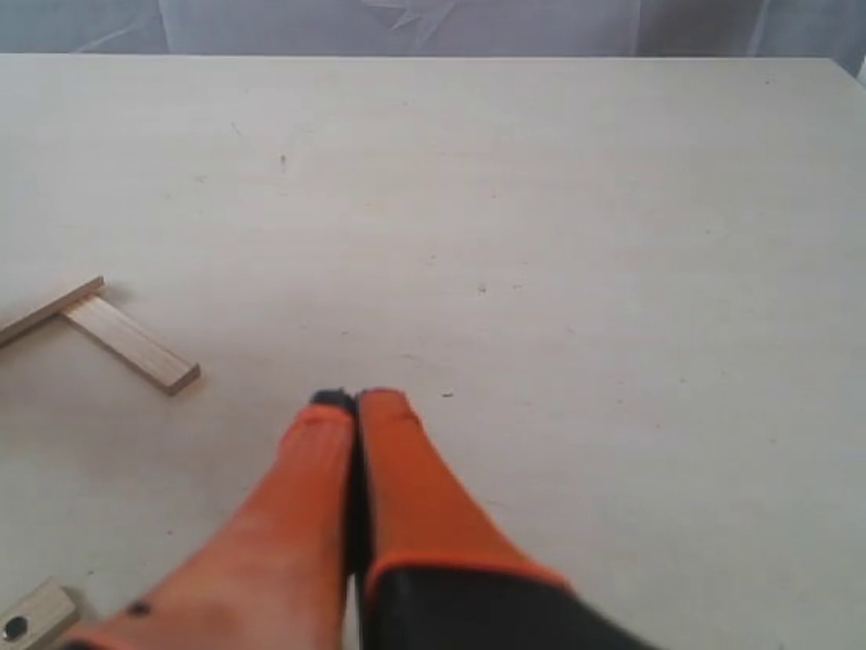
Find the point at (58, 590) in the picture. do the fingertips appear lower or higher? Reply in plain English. The fingertips are higher in the picture.
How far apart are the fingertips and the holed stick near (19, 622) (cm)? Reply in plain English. Distance from the fingertips to the holed stick near (19, 622): 21.8 centimeters.
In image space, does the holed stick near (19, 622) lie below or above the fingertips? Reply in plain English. In the picture, the holed stick near (19, 622) is below the fingertips.
